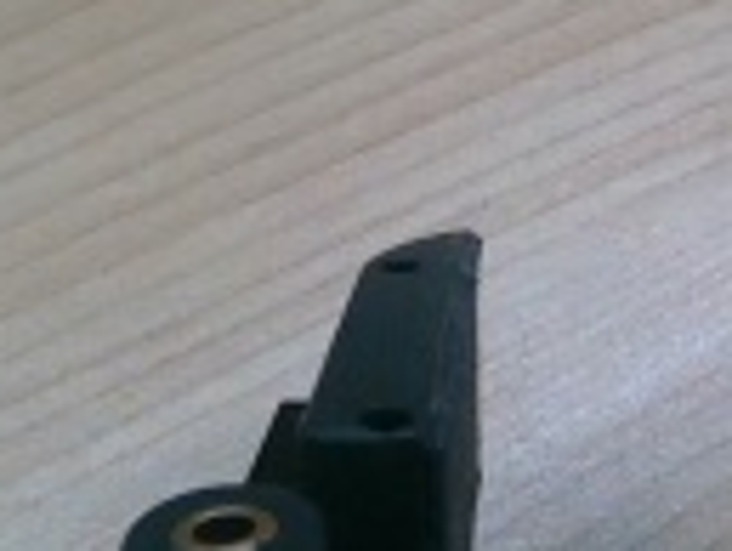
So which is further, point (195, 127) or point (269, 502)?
point (195, 127)
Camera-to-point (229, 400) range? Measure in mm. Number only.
136
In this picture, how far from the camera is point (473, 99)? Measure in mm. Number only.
161
